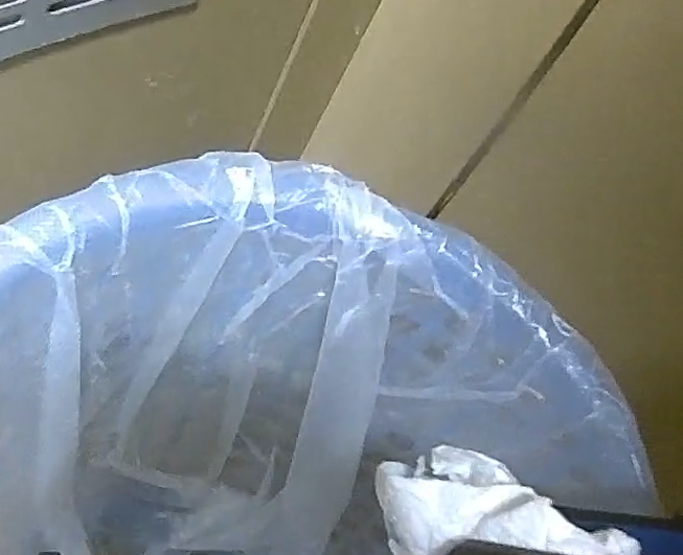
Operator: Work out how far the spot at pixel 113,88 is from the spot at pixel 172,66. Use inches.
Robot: 0.9 inches
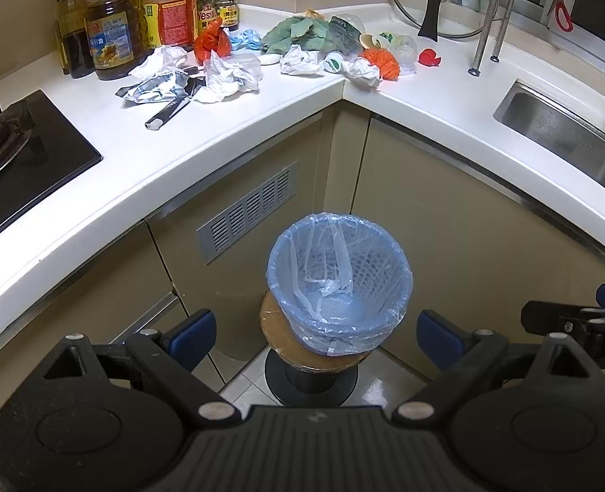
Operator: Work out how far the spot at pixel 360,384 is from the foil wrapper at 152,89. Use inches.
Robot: 39.3 inches
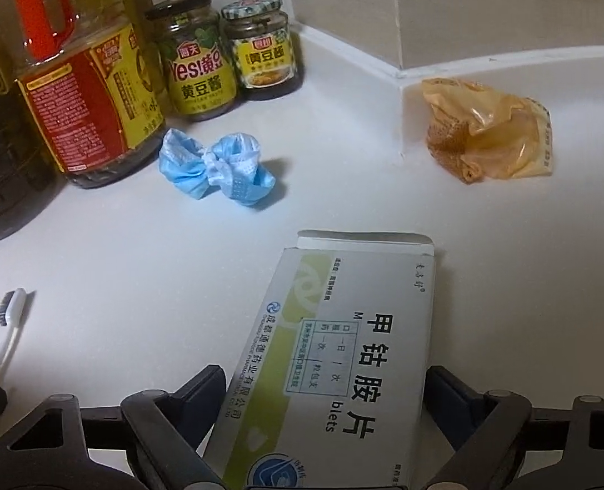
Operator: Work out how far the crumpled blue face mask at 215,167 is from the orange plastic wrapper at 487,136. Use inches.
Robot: 6.8 inches
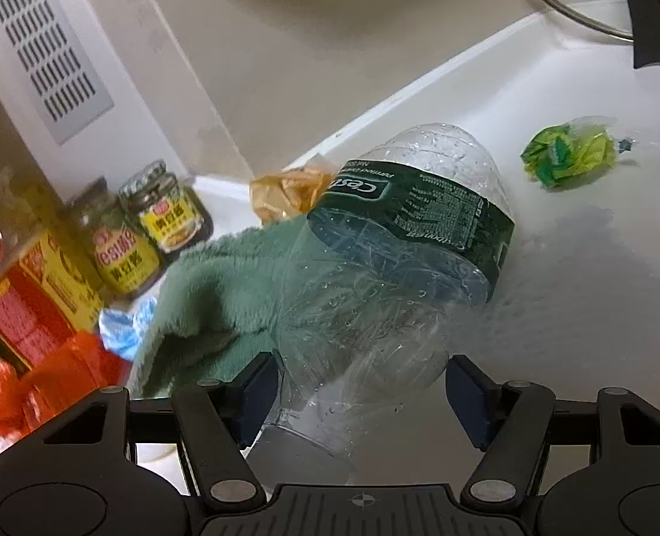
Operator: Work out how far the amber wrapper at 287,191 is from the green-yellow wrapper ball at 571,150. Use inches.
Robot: 6.8 inches
